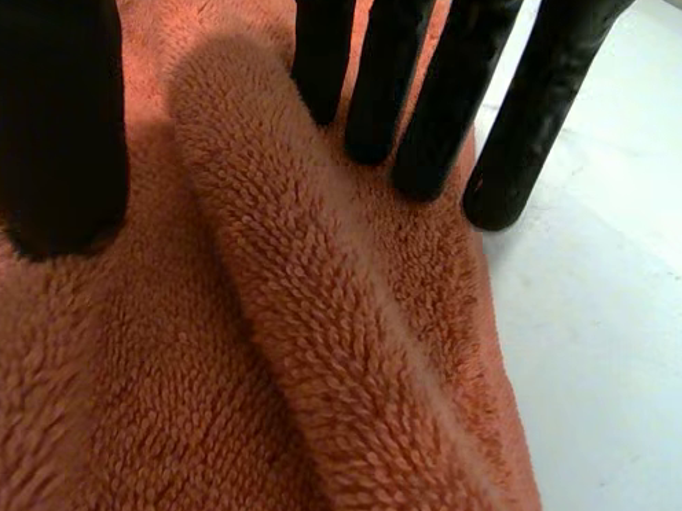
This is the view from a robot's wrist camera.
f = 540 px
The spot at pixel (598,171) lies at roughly 21 cm from the camera.
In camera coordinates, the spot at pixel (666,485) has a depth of 12 cm.
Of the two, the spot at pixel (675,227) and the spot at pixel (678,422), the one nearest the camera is the spot at pixel (678,422).
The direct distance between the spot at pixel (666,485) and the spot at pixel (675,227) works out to 12 cm.
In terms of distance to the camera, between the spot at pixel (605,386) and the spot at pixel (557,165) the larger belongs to the spot at pixel (557,165).
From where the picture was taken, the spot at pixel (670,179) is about 23 cm away.
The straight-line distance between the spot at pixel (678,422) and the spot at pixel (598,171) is 11 cm.
